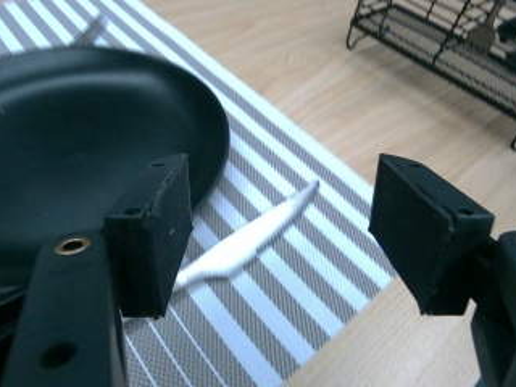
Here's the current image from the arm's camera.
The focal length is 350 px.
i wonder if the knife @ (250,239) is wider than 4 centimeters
nope
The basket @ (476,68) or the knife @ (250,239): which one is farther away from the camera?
the basket
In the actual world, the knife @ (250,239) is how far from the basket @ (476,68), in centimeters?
34.7 centimeters
